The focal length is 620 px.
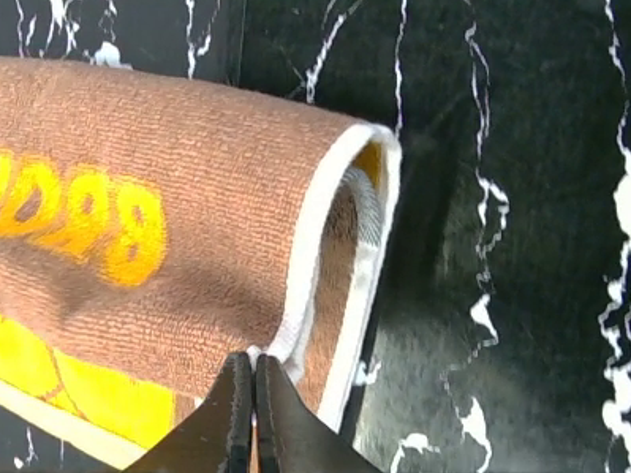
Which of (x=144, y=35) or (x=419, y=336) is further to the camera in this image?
(x=144, y=35)

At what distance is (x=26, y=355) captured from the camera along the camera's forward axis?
25.9cm

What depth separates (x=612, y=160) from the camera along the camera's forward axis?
16.9cm

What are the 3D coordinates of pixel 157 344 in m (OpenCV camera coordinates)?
(-0.041, 0.028, 0.158)

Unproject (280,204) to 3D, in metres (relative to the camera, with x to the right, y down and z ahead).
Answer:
(-0.009, -0.008, 0.157)

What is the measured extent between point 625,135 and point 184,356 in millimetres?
126

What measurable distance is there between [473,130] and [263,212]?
0.221 feet

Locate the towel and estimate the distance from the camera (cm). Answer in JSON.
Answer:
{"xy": [65, 204], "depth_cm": 19.4}

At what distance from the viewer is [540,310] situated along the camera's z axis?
0.585ft

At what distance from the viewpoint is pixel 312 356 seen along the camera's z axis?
19.6 cm

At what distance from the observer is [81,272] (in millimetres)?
181

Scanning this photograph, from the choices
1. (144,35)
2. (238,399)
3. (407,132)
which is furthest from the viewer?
(144,35)

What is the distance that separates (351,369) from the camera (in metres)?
0.196

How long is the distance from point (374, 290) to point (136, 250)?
73mm

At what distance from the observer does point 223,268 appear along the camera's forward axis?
0.168 meters

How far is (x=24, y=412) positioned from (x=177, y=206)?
0.161 m

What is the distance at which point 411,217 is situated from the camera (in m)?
0.193

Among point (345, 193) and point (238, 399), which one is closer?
point (238, 399)
